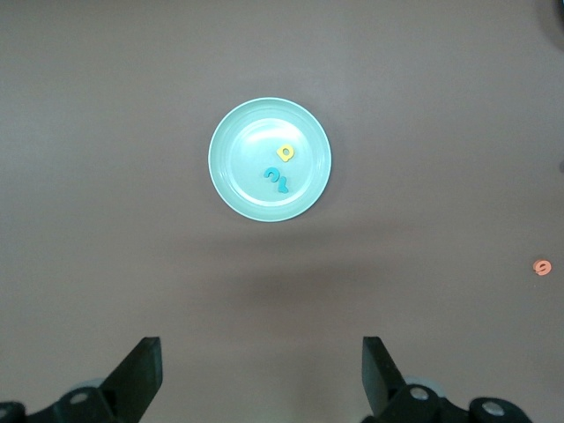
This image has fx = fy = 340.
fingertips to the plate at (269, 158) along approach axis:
415 mm
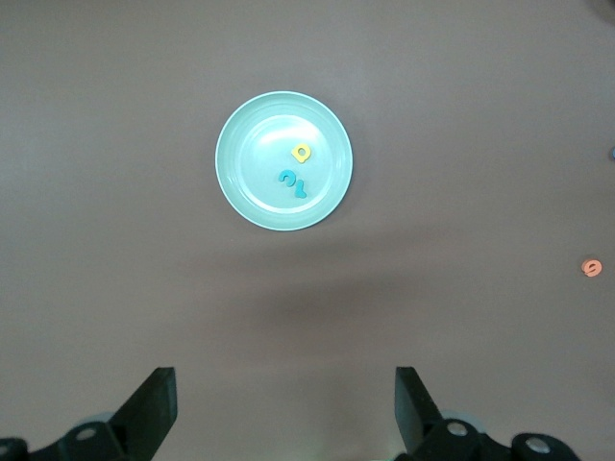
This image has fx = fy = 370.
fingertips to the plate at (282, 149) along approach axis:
401 mm
